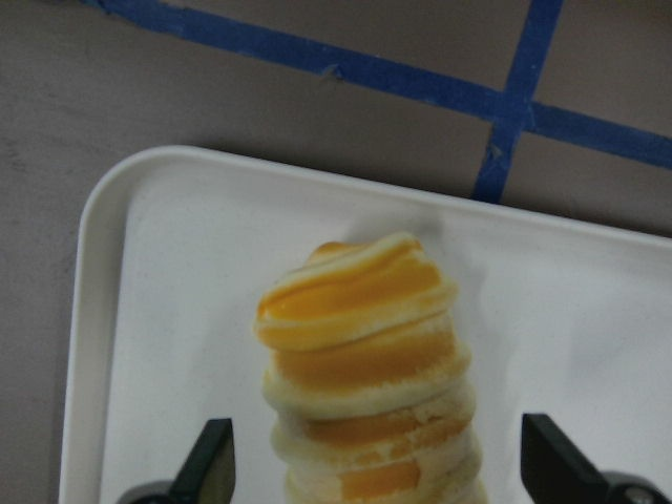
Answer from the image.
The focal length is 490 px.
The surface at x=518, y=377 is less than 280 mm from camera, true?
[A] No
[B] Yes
B
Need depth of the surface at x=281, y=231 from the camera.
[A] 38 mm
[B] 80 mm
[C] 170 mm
C
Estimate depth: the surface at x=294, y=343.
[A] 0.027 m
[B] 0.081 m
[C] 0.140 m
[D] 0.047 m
C
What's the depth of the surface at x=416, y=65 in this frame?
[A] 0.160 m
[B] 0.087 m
A
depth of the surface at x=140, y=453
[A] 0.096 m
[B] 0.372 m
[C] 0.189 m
C
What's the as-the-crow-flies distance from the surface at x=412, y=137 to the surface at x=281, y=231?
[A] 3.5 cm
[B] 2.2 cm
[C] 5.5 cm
C
